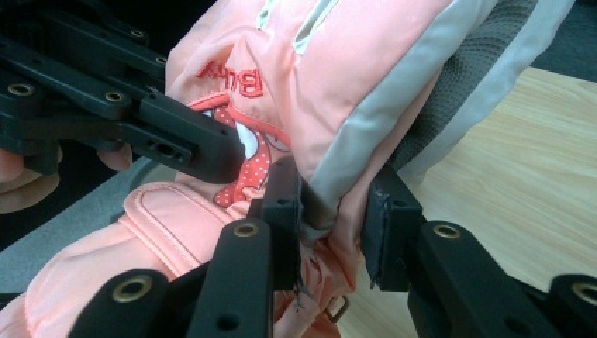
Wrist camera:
Where along the depth axis is the glove seen at [331, 78], counting from the camera?
A) 140 millimetres B) 39 millimetres C) 264 millimetres D) 74 millimetres
D) 74 millimetres
100 millimetres: is the spot at pixel [417, 72] farther than that from the camera?
A) Yes B) No
B) No
How far is the grey-trimmed fabric seen at [331, 211] from where the picture was taken?
A) 89 millimetres B) 37 millimetres C) 57 millimetres
A) 89 millimetres
